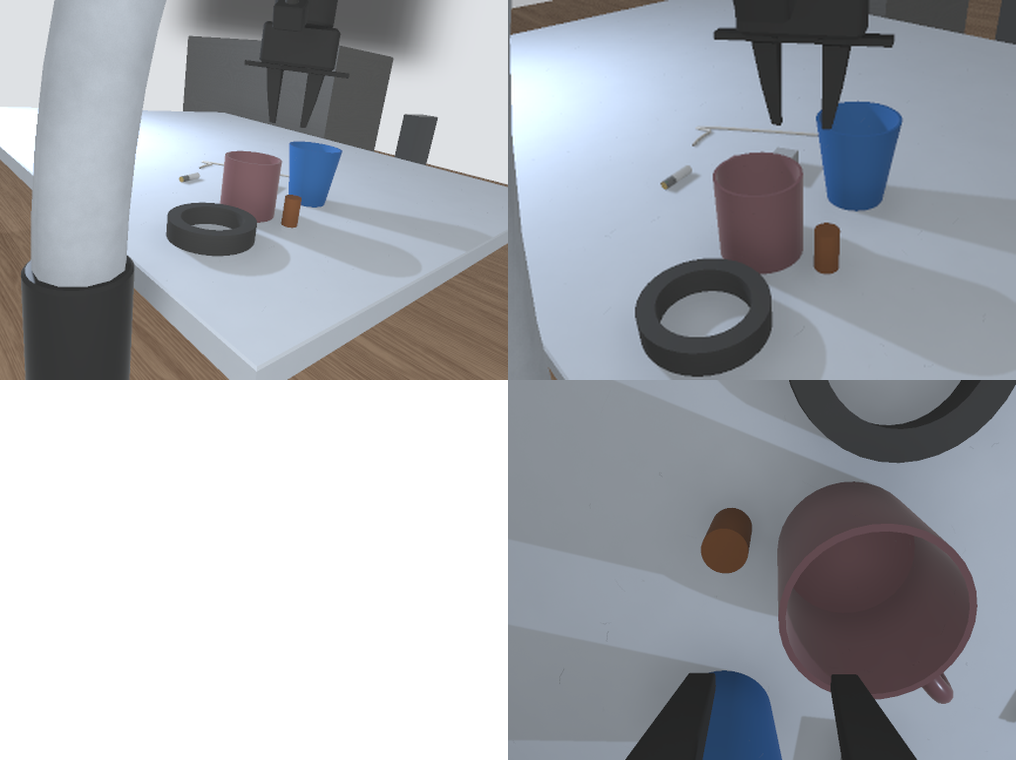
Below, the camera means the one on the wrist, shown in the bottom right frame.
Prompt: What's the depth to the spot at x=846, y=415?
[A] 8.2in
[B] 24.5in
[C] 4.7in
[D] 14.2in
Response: A

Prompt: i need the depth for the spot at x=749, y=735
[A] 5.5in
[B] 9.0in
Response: B

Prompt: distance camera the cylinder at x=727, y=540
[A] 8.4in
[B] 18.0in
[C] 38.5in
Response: A

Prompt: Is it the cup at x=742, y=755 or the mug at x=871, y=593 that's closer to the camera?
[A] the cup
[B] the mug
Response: A

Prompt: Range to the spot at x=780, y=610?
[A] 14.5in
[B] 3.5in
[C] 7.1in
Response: C

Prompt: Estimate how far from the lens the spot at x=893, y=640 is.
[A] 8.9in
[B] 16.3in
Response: A

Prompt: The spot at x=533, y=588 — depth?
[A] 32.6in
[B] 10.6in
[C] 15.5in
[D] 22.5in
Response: B

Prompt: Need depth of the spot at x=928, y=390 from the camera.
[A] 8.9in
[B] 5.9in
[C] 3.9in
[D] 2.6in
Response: A

